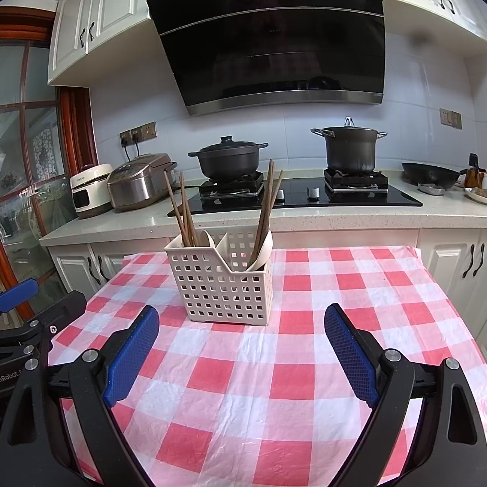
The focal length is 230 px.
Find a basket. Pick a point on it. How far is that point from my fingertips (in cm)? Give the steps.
Where the fingertips would meet: pixel (244, 311), depth ≈ 12.9 cm
Basket: pixel (217, 291), depth ≈ 35.1 cm
Forward = object depth - fingertip depth = 35.1 - 12.9 = 22.2 cm
Right of the fingertips ≈ -4.0 cm
Down from the fingertips ≈ 3.1 cm
Total distance = √(forward² + right² + down²) = √(22.2² + (-4.0)² + 3.1²) = 22.8 cm
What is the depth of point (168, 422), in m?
0.218
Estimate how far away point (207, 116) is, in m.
1.028
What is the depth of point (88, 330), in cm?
38.7
